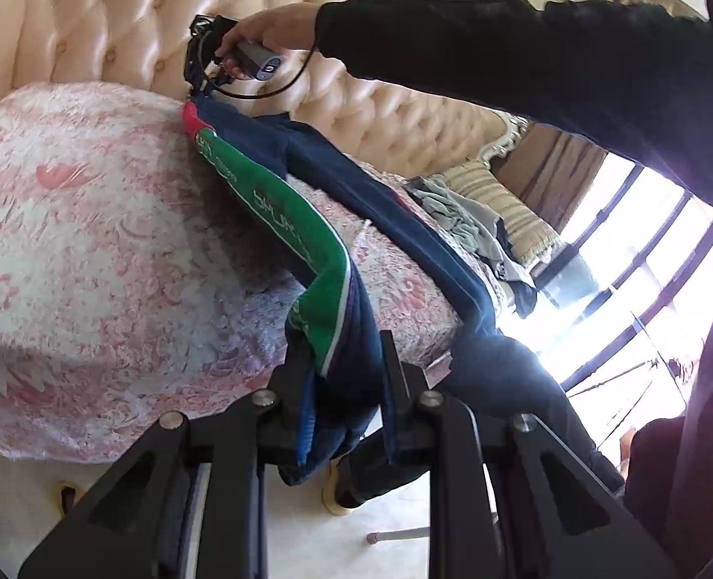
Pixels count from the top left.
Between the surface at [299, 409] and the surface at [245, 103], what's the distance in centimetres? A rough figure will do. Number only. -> 73
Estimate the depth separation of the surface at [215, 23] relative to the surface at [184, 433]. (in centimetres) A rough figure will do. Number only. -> 21
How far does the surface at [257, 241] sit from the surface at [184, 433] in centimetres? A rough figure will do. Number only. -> 26
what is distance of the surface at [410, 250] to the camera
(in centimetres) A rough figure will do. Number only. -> 50
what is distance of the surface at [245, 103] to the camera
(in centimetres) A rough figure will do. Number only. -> 59
